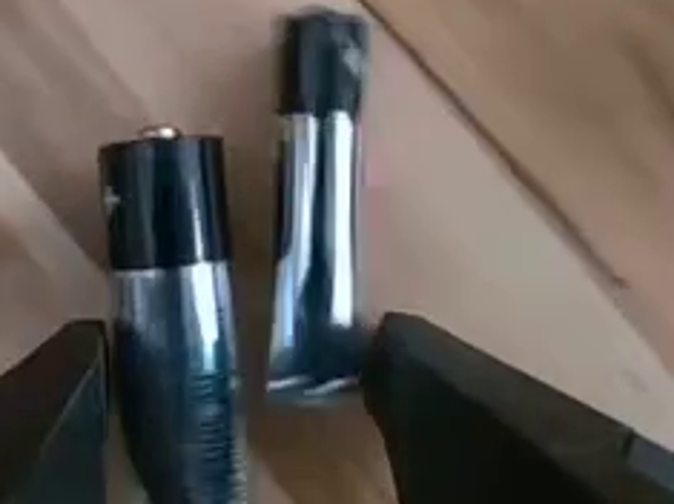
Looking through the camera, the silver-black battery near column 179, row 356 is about 10 cm away.
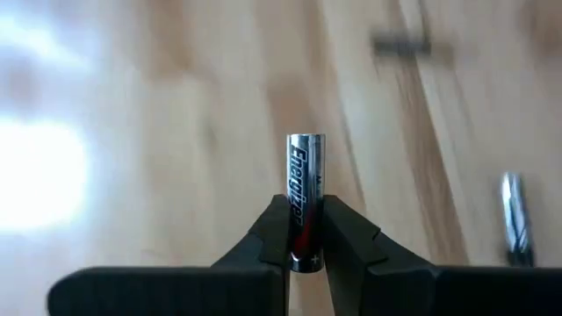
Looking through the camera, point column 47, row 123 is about 21 cm away.
